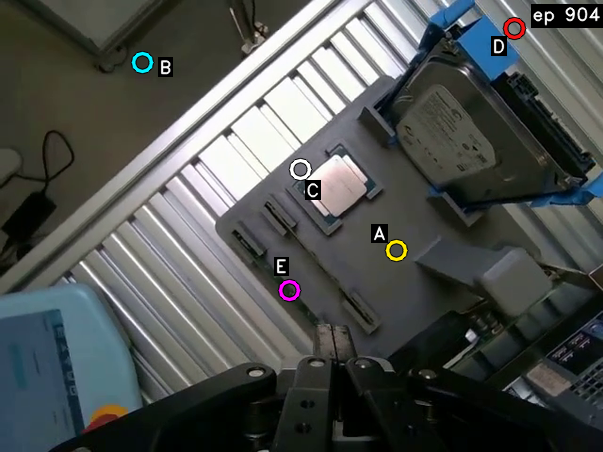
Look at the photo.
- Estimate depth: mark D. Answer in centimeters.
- 33.0 centimeters
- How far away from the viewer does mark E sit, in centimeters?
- 33.3 centimeters
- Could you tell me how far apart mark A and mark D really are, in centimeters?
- 22.7 centimeters
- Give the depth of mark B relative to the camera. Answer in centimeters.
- 117.6 centimeters
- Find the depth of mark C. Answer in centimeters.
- 33.0 centimeters
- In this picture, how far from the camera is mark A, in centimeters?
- 33.0 centimeters
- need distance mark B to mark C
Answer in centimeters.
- 109.7 centimeters
